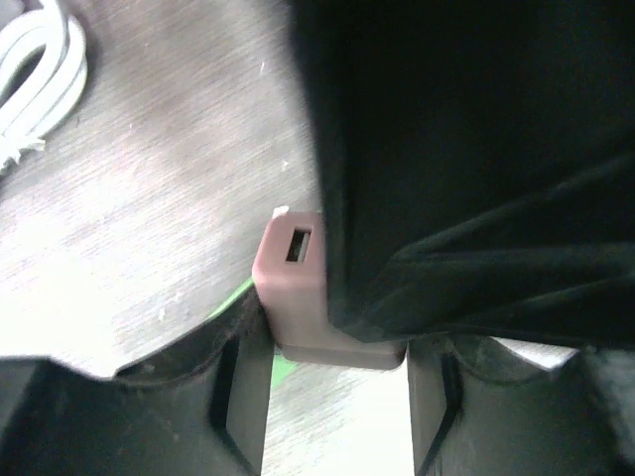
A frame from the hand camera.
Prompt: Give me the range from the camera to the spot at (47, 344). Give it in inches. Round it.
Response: 10 inches.

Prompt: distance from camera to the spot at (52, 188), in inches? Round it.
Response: 10 inches.

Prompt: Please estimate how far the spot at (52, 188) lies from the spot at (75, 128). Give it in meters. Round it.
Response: 0.04 meters.

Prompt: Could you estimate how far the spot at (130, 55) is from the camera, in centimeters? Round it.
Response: 24 centimeters.

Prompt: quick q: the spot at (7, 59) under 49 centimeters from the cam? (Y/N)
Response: Y.

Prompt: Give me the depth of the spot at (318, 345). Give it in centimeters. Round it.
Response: 12 centimeters.

